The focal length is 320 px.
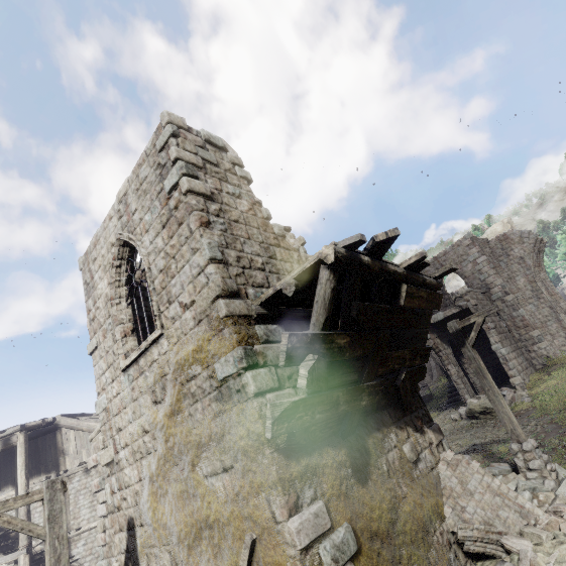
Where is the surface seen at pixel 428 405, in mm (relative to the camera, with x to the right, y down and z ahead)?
(16058, 13526, 34401)

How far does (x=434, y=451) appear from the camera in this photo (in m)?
7.57

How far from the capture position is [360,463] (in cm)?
561

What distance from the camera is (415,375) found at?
8064 mm

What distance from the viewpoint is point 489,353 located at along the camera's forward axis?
75.5 ft

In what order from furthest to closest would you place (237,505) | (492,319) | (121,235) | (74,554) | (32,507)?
1. (492,319)
2. (32,507)
3. (74,554)
4. (121,235)
5. (237,505)

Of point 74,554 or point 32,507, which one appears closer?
point 74,554

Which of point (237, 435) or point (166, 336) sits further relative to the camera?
point (166, 336)

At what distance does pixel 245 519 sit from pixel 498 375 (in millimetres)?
24332

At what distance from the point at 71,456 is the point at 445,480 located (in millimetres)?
19387

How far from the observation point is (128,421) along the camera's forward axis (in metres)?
7.49

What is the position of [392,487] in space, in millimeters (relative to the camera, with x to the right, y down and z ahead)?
(2079, 3877, 5835)

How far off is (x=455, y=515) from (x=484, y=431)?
9.79 meters

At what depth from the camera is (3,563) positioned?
46.3 feet

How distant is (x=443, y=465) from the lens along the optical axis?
24.2 ft

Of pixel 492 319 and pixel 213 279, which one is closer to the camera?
pixel 213 279

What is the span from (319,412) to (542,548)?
4979 mm

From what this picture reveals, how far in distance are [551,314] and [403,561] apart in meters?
22.8

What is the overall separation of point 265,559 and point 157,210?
6.76 m

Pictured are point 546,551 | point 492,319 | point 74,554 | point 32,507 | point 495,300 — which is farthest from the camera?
point 495,300

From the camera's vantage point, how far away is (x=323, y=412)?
201 inches

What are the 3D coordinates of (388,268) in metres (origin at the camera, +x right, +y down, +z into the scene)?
(2.03, -0.26, 6.11)

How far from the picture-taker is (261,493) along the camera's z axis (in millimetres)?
4471
